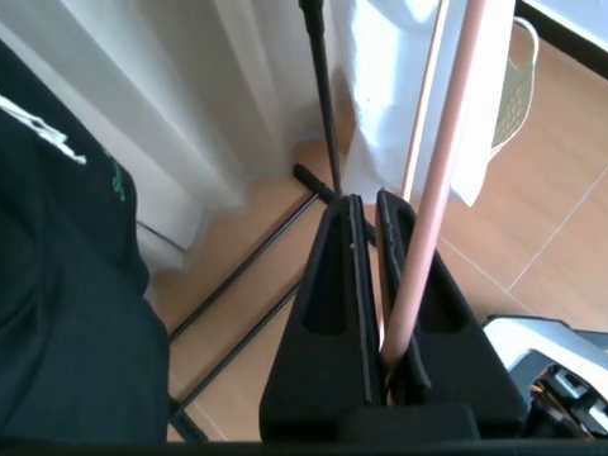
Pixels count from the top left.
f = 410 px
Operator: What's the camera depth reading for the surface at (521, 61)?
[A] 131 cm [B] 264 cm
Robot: [A] 131 cm
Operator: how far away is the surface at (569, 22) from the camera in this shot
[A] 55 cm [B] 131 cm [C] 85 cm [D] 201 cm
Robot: [B] 131 cm
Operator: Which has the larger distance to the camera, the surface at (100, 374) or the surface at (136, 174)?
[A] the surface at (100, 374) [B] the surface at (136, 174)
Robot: [B] the surface at (136, 174)
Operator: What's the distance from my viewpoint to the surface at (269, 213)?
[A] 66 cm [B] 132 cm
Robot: [B] 132 cm
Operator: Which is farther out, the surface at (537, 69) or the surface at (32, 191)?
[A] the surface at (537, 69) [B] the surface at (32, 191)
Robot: [A] the surface at (537, 69)
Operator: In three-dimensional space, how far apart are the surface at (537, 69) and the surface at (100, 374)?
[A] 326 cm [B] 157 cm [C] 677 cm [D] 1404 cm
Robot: [B] 157 cm
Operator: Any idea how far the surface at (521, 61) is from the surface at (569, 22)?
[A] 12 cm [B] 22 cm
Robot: [B] 22 cm
